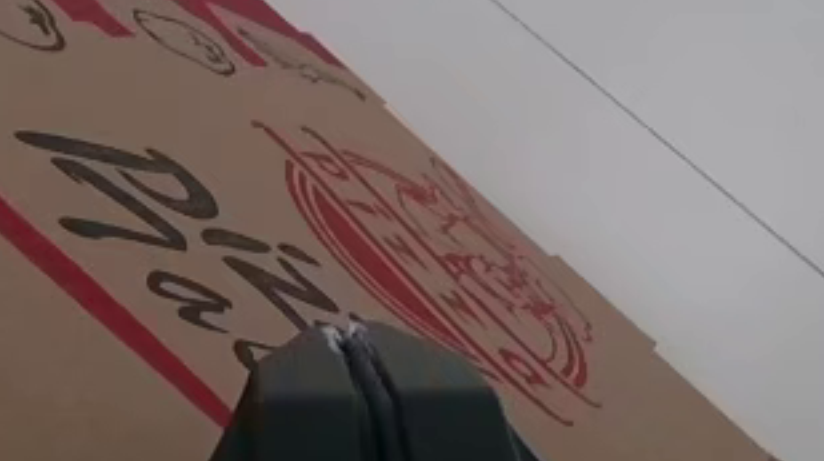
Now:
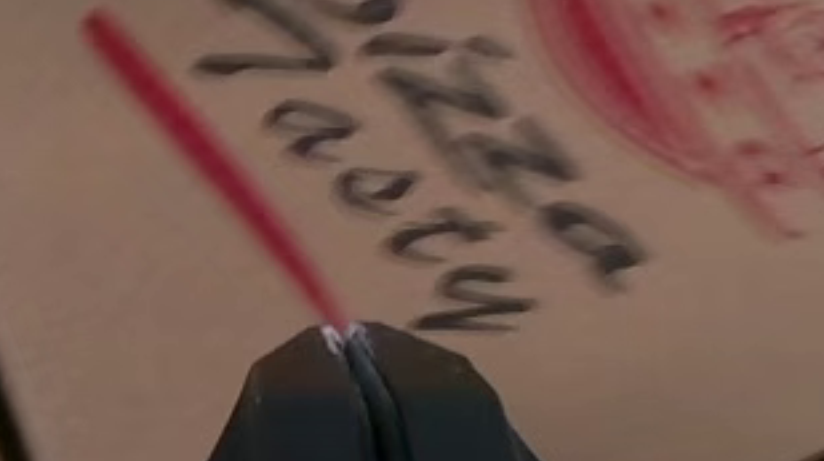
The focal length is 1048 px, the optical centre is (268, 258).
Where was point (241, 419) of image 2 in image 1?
on the gripper
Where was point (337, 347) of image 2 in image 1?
on the gripper
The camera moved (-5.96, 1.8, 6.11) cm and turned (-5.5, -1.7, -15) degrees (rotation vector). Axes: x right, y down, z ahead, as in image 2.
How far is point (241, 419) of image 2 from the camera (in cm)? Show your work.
In image 1: it moves with the camera, so can't triangulate
Depth ≈ 7.9 cm
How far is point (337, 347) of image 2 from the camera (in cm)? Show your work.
In image 1: it moves with the camera, so can't triangulate
Depth ≈ 9.1 cm
